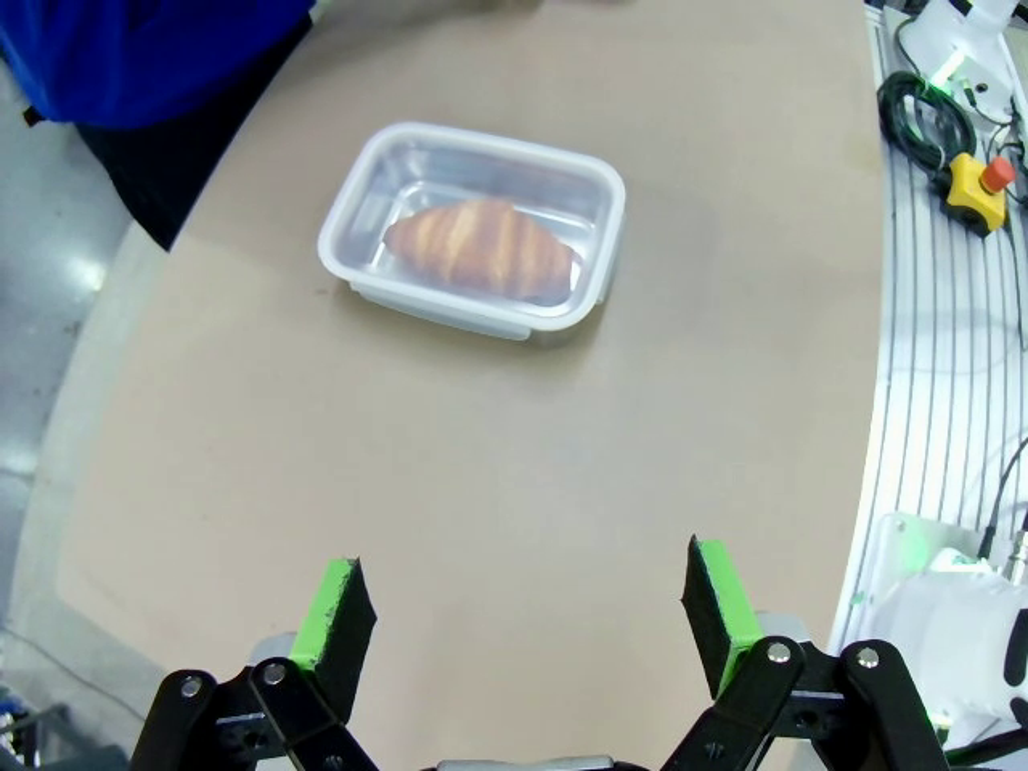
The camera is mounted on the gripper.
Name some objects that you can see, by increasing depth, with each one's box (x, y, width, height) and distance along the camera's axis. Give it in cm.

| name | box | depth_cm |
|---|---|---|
| brown croissant | [384, 199, 193, 105] | 39.1 |
| clear plastic food container | [318, 124, 307, 217] | 39.3 |
| black coiled cable | [879, 72, 98, 105] | 60.4 |

